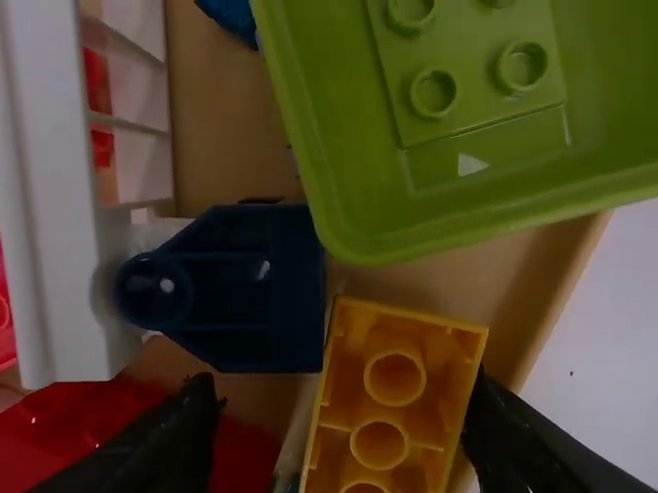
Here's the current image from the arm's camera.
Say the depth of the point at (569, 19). roughly 6.4 cm
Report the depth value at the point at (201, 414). roughly 8.3 cm
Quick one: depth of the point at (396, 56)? roughly 7.0 cm
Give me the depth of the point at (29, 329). roughly 6.8 cm
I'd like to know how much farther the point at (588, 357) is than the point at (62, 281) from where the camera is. roughly 3.4 cm
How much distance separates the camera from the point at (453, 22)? roughly 6.8 cm
